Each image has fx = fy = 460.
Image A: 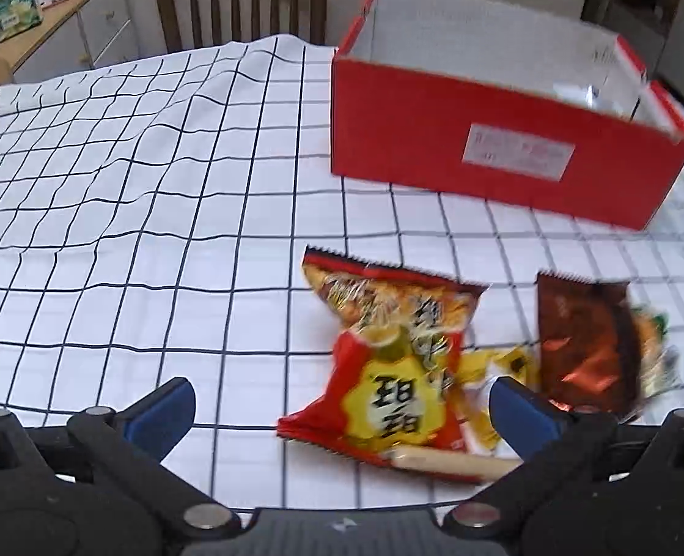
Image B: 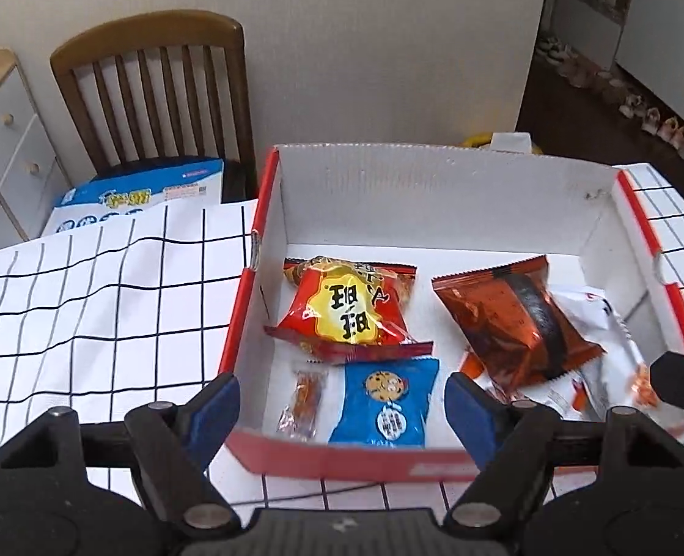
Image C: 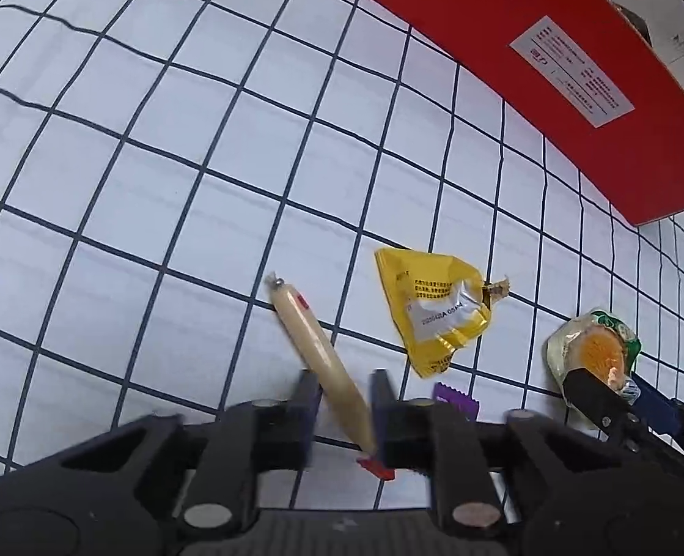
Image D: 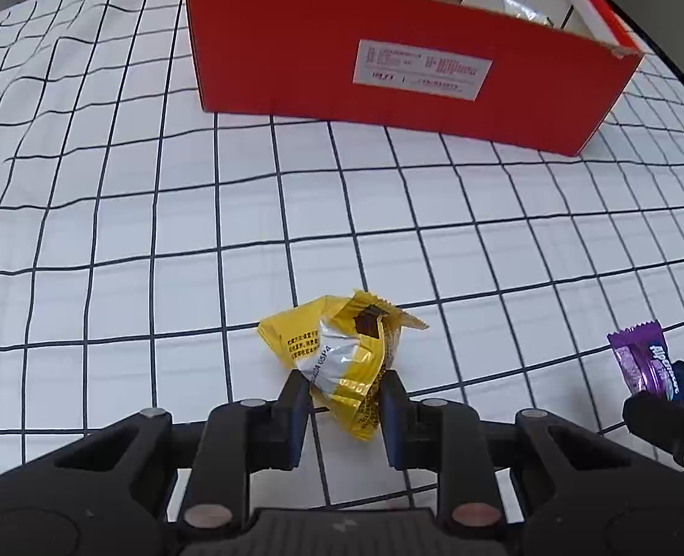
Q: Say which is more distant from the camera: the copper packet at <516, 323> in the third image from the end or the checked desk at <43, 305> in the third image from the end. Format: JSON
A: {"answer": "checked desk"}
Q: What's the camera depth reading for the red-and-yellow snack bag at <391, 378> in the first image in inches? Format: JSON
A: {"answer_in": 8.0}
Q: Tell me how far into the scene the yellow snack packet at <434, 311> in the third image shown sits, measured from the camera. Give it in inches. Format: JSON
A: {"answer_in": 7.2}
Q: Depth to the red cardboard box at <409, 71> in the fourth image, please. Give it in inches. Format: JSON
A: {"answer_in": 10.1}
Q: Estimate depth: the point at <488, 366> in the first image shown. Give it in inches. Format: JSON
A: {"answer_in": 8.8}
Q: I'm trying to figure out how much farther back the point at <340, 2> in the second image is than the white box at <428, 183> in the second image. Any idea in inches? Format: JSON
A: {"answer_in": 21.3}
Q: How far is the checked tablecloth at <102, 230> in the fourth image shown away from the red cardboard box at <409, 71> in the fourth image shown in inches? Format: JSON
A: {"answer_in": 8.1}
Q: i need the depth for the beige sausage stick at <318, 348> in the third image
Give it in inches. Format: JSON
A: {"answer_in": 7.2}
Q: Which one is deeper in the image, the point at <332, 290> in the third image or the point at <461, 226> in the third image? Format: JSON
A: {"answer": "point at <461, 226> in the third image"}
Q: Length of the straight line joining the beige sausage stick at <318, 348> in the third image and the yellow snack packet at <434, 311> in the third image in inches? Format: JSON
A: {"answer_in": 1.9}
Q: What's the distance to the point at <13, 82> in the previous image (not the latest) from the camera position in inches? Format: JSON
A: {"answer_in": 6.1}
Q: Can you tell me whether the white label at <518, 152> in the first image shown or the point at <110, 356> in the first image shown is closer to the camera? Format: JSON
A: {"answer": "point at <110, 356> in the first image shown"}
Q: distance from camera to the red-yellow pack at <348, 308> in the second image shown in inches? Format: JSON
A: {"answer_in": 11.8}
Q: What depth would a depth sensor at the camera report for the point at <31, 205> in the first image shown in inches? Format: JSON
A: {"answer_in": 13.7}
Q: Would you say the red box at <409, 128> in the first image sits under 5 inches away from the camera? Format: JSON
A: {"answer": false}
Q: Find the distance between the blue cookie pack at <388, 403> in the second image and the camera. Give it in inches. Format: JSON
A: {"answer_in": 11.4}
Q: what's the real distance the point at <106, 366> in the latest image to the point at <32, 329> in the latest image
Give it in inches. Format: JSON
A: {"answer_in": 2.1}
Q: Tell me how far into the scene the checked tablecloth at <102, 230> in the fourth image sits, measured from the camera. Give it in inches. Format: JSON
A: {"answer_in": 9.6}
